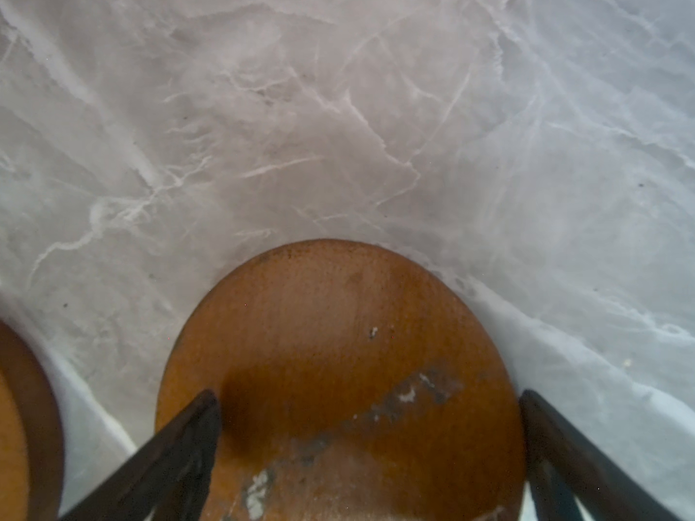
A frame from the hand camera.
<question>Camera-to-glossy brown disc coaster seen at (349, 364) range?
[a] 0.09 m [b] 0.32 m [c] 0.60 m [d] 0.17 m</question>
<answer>a</answer>
